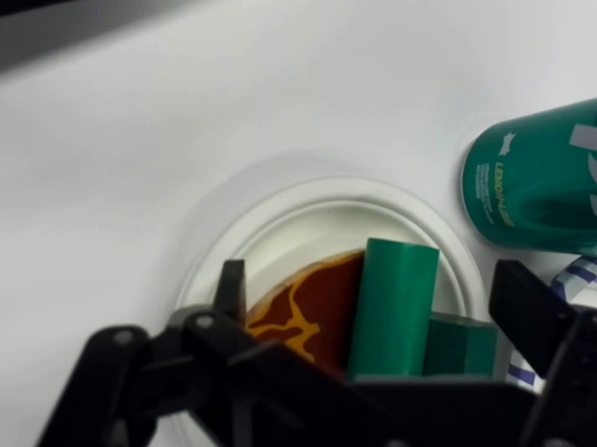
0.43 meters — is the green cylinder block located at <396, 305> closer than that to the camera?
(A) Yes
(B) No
(A)
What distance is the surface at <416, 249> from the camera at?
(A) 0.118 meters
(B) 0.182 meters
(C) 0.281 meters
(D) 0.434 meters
(B)
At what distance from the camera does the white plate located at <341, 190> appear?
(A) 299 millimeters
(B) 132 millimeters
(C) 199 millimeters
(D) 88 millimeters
(C)
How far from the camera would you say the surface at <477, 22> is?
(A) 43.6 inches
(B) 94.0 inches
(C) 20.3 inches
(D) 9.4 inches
(D)
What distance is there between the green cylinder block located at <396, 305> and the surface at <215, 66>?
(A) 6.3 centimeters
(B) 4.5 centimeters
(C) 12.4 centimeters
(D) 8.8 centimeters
(C)
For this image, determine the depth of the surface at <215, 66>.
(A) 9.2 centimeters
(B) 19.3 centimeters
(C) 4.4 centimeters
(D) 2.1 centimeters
(B)
